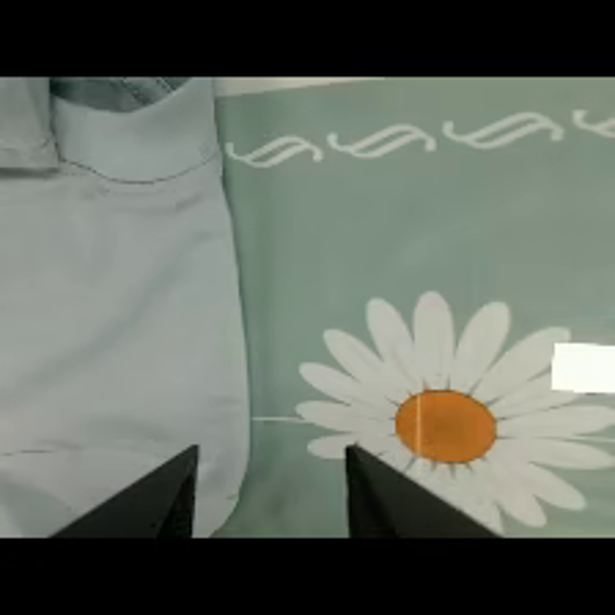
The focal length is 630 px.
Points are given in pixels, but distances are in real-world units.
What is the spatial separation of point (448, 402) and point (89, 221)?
0.541 feet

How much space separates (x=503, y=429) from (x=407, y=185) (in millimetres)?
111

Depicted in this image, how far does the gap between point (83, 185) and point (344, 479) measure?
172 millimetres

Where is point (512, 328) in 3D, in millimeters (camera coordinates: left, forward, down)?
(-91, 234, -5)

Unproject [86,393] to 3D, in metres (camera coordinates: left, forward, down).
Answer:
(0.088, 0.307, 0.026)

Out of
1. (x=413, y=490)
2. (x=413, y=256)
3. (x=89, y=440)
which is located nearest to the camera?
(x=413, y=490)

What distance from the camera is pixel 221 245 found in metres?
0.247

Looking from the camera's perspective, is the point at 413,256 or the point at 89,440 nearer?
the point at 413,256

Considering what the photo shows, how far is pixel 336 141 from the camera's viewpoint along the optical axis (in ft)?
0.698

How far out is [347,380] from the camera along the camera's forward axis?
264mm

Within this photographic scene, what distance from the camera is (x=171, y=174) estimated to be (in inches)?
9.25

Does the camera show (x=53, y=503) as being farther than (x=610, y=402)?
Yes

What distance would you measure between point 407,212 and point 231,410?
0.403 ft

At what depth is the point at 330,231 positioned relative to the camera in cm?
23.1

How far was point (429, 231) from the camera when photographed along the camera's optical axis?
22.2 cm

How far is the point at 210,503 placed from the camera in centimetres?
32.8

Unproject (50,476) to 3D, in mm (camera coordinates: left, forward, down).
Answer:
(121, 351, 75)

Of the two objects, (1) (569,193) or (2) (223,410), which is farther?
(2) (223,410)

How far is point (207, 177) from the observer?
0.760ft

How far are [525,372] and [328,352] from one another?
77 mm

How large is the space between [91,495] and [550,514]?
0.236m

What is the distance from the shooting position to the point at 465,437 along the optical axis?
266mm

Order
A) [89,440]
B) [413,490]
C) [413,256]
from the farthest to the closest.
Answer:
1. [89,440]
2. [413,256]
3. [413,490]
